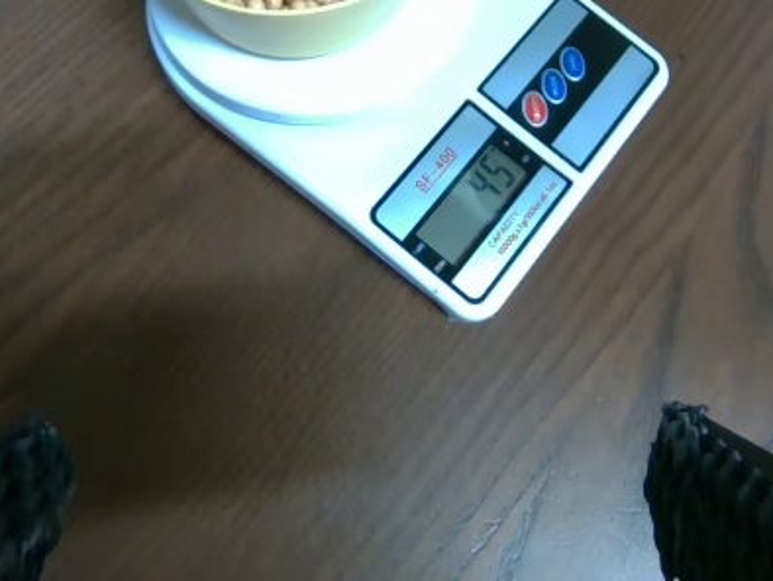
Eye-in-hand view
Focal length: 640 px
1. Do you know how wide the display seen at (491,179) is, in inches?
0.8 in
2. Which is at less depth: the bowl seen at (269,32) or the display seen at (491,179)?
The bowl
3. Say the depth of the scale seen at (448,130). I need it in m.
0.260 m
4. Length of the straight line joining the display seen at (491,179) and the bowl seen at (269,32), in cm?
10.3 cm
